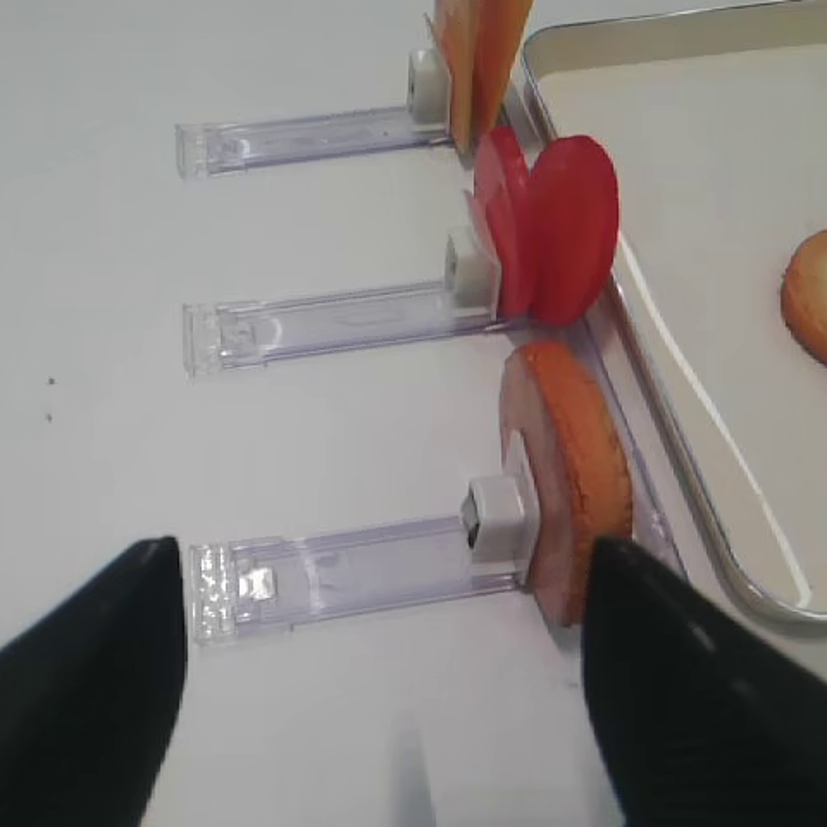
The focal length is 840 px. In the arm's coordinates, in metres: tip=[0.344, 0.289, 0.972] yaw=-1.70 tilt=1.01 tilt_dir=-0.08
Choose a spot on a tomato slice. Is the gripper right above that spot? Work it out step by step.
Tomato slice: at (572, 180)
Where the gripper would land: (420, 817)
Error right in the picture ≈ 0.076 m
Error up in the picture ≈ 0.231 m
Picture right, in the arm's axes = (cos(yaw), sin(yaw)) = (cos(-1.70), sin(-1.70)) = (-0.129, -0.992)
Picture up, in the arm's axes = (-sin(yaw), cos(yaw)) = (0.992, -0.129)
Move = error right × picture right + error up × picture up = 0.076 × (-0.129, -0.992) + 0.231 × (0.992, -0.129) = (0.219, -0.105) m
New position = tip + move = (0.344, 0.289) + (0.219, -0.105) = (0.563, 0.184) m
Length of the move = √(0.219² + (-0.105)²) = 0.243 m
Lined up (within 0.02 m)? 0.243 ≥ 0.02, so no
